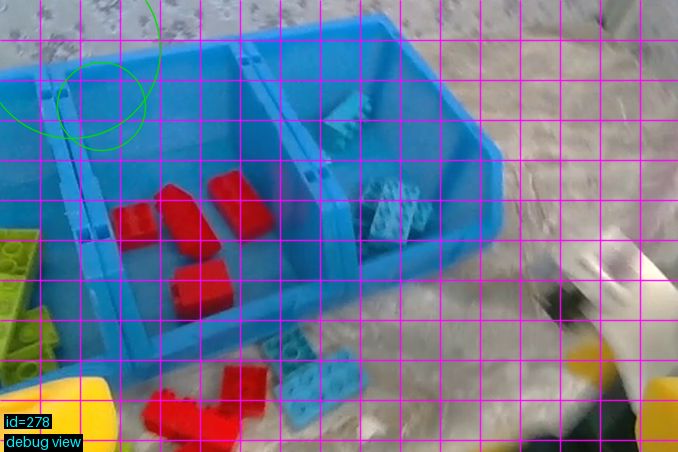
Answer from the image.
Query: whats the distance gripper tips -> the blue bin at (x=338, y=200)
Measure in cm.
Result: 31.1 centimetres.
